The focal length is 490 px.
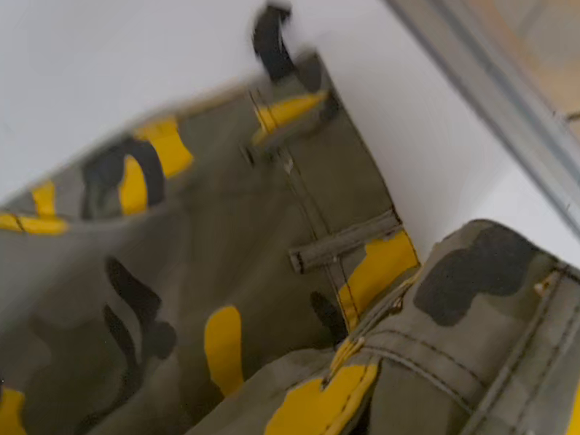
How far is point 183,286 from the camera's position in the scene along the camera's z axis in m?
0.287

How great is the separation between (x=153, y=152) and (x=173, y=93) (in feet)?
0.119

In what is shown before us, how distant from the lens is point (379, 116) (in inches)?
11.76

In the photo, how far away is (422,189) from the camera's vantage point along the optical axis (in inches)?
11.42

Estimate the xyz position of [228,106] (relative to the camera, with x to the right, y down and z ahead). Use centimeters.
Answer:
(-3.3, -6.0, 30.5)

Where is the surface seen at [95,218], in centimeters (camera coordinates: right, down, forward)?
(-10.7, 0.2, 30.1)

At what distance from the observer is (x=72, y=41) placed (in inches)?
12.75

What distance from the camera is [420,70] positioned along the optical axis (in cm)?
30.0

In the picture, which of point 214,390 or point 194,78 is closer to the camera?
point 214,390

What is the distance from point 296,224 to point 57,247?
0.135m

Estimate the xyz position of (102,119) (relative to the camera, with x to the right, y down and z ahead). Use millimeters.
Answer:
(-106, -52, 315)

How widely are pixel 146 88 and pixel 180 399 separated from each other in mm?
171

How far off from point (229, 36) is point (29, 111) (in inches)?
4.86

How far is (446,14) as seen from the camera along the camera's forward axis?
353mm

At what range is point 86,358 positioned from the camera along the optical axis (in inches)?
11.27

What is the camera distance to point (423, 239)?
0.286 m

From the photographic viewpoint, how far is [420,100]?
297 mm

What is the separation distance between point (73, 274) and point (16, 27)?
142 mm

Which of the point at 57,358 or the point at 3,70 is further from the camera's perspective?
the point at 3,70

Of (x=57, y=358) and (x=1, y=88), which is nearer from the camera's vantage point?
(x=57, y=358)

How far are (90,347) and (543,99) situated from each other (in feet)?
1.081
